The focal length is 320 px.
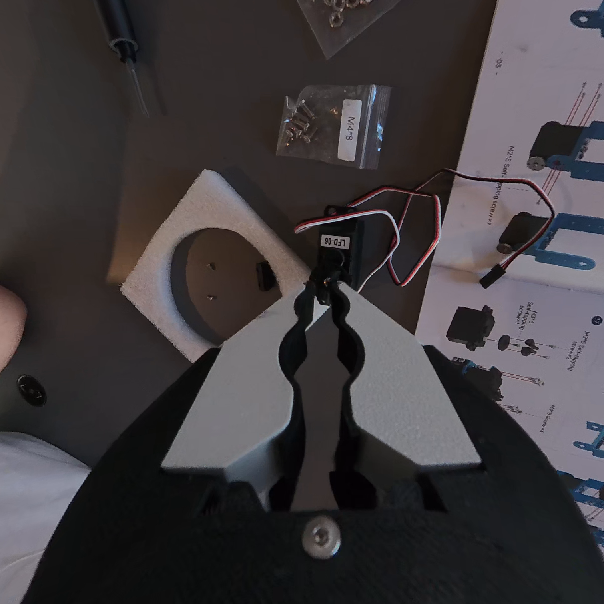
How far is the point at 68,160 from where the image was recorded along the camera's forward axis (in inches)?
10.01

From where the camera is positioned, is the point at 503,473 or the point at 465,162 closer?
the point at 503,473

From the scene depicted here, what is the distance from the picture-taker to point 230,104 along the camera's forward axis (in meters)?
0.207

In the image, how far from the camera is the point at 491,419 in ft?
0.226

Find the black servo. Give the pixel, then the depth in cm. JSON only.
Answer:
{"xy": [337, 247], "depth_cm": 16.9}

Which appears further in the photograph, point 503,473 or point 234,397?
point 234,397

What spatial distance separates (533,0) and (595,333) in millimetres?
171

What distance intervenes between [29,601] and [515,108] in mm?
229

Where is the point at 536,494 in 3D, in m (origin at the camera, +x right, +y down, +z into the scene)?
(0.043, 0.036, 0.055)

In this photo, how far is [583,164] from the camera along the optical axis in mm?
150

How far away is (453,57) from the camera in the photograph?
16.5 cm

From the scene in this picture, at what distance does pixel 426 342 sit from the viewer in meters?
0.203

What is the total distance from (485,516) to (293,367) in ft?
0.212

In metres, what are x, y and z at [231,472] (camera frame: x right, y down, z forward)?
(-0.014, 0.034, 0.064)

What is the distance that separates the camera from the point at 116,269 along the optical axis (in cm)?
26.7

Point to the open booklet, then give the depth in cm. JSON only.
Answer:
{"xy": [566, 303], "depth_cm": 17.2}

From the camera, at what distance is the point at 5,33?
0.795 ft

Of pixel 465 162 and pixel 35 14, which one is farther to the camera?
pixel 35 14

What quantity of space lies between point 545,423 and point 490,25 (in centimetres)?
22.7
